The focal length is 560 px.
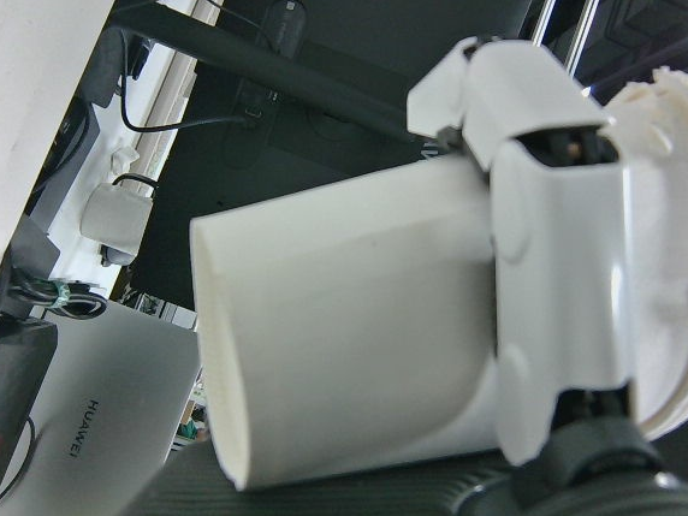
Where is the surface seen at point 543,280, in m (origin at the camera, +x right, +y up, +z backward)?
(0.028, -0.003, -0.078)

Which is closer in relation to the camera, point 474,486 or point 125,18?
point 474,486

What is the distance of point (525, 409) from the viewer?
0.086 metres

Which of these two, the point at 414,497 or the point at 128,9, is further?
the point at 128,9

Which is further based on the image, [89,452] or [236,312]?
[89,452]

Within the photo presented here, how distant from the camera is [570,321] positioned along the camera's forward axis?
77 millimetres

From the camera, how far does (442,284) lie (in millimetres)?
93

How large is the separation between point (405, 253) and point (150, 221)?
0.580 m

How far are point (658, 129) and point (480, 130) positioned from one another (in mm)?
39

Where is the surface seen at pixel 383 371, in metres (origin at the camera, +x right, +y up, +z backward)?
(0.007, -0.019, -0.093)

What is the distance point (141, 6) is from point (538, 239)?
0.511 m

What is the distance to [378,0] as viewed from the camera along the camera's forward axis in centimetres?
59.7

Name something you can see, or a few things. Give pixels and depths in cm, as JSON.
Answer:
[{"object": "held cup", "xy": [351, 321], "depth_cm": 9.1}, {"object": "grey laptop", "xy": [81, 430], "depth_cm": 69.4}]

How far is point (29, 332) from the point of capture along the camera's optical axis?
1.839 feet

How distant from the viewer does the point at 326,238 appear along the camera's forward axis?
92 millimetres

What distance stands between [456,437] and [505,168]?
48 millimetres

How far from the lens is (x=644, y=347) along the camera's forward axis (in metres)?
0.108

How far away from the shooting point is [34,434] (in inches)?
27.46
